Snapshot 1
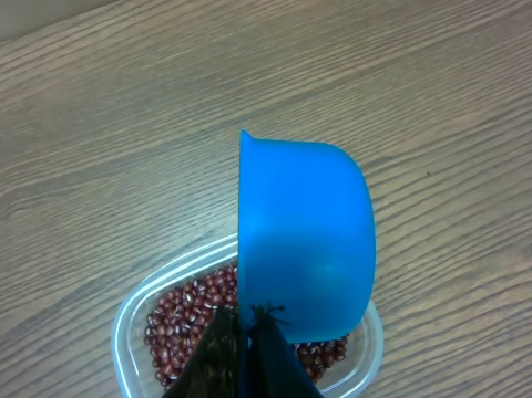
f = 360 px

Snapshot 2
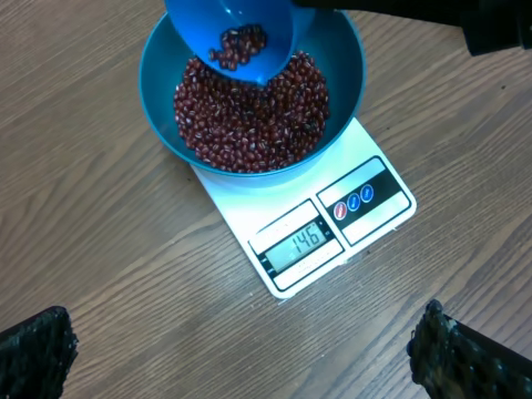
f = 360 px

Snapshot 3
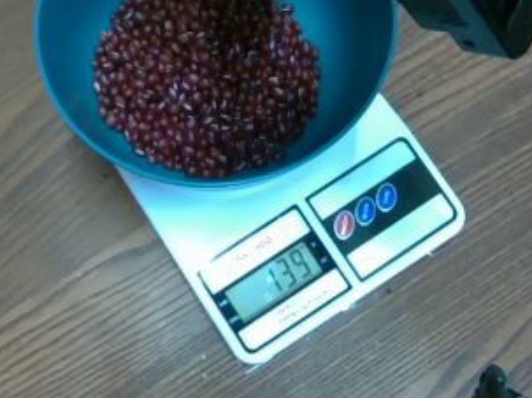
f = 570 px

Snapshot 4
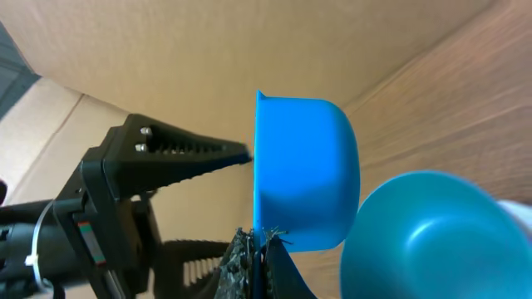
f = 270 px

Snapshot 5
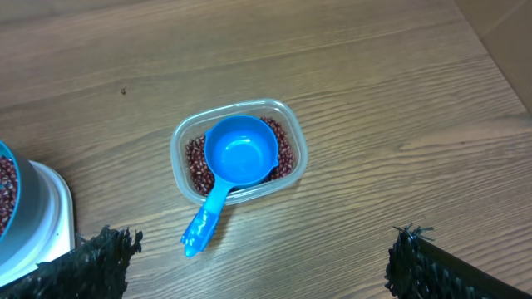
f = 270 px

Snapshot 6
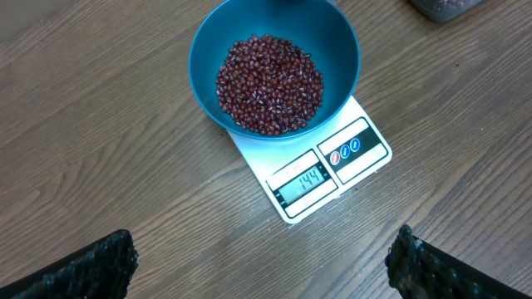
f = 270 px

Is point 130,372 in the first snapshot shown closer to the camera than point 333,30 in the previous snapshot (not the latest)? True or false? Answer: True.
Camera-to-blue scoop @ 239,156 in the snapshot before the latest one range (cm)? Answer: 36.0 cm.
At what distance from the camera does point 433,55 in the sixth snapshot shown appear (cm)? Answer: 36.0 cm.
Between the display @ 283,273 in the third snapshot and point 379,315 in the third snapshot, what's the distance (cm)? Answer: 6.1 cm.
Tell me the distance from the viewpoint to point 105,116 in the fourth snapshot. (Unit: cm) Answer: 80.3 cm.
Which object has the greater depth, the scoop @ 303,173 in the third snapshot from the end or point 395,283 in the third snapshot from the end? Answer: Point 395,283 in the third snapshot from the end.
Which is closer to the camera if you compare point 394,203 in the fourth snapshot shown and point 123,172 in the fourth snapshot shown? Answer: Point 123,172 in the fourth snapshot shown.
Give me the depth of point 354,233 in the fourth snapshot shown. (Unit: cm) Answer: 28.1 cm.
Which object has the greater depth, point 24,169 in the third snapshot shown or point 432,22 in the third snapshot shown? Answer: Point 24,169 in the third snapshot shown.
